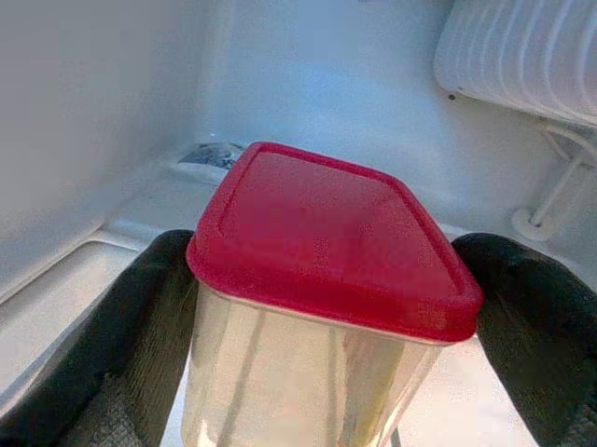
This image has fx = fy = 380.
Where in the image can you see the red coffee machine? red coffee machine not visible
